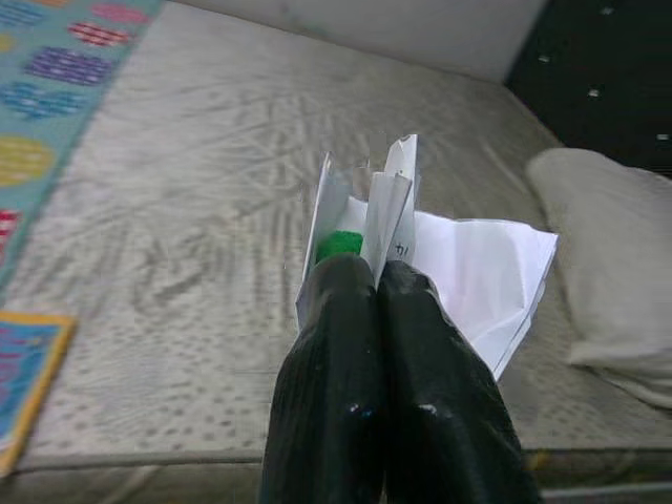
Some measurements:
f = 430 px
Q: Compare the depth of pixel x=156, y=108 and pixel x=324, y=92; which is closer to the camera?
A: Pixel x=156, y=108.
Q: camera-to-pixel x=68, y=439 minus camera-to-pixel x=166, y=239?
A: -20.3 centimetres.
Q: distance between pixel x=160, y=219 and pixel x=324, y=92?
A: 63.8 centimetres.
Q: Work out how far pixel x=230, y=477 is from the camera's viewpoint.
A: 40.5 centimetres.
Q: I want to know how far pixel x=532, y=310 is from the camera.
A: 11.0 centimetres.
